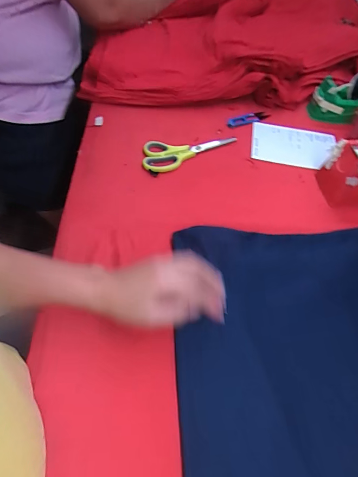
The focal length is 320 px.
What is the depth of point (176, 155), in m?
0.57
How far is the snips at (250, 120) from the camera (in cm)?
64.4
